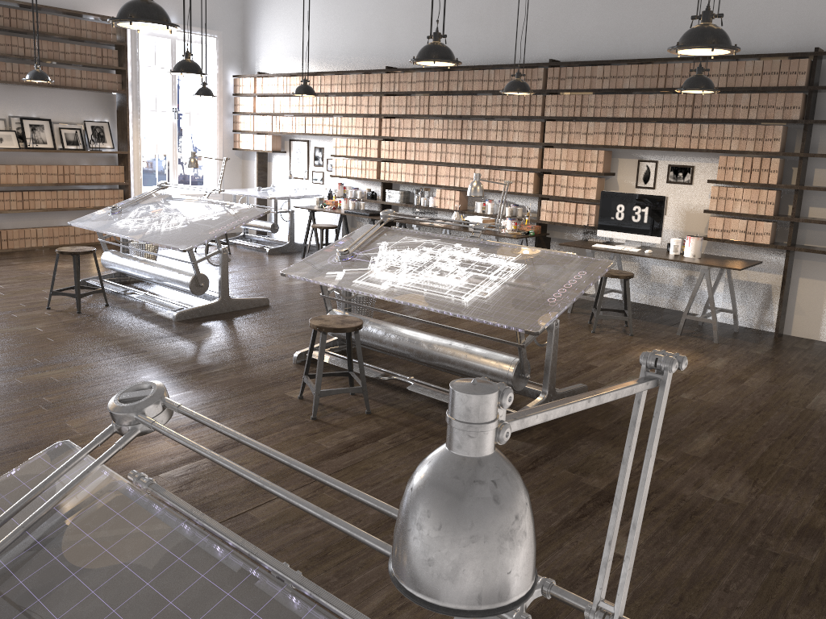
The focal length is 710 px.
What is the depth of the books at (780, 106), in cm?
613.7
